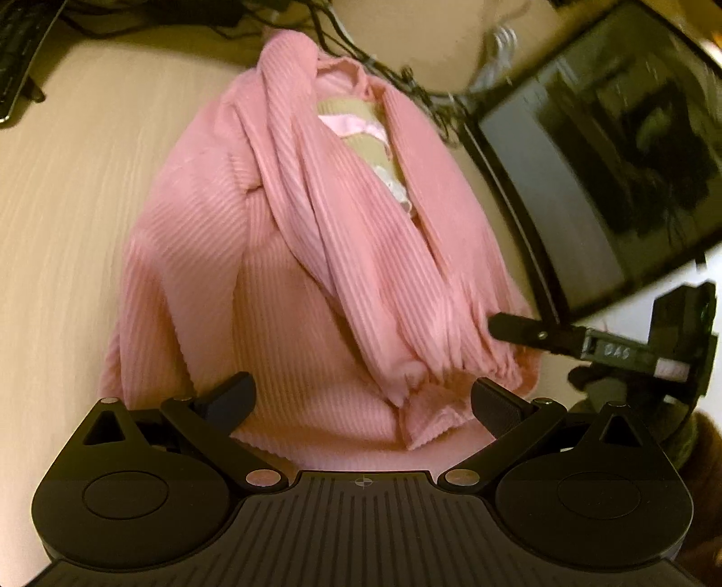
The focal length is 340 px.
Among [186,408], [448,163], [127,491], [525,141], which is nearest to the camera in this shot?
[127,491]

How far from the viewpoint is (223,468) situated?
0.216 feet

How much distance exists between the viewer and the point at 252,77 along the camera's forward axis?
21.1cm

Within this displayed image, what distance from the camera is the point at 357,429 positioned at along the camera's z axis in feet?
0.60

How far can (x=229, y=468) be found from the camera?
6.6cm

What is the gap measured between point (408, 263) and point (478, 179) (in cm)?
33.3

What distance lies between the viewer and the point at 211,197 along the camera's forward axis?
165 millimetres

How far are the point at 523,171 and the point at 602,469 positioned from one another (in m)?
0.46

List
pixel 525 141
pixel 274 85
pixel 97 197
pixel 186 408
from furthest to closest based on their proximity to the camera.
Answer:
pixel 525 141 > pixel 274 85 > pixel 97 197 > pixel 186 408

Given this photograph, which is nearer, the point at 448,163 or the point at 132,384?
the point at 132,384

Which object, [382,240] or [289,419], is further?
[382,240]

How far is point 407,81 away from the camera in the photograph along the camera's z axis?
441mm

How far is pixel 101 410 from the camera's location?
0.251 ft

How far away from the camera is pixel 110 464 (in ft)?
0.18

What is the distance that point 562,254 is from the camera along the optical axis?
1.230 feet

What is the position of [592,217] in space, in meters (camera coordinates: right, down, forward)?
(0.287, -0.103, 0.341)

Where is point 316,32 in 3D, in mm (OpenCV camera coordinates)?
(-59, -351, 342)

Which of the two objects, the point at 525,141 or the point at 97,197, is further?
the point at 525,141

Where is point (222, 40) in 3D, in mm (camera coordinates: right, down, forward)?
(-154, -290, 273)

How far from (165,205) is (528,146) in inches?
18.33

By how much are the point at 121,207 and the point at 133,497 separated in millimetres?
175

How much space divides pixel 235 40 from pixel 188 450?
40.7cm

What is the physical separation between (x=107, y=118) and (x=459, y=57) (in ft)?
1.65
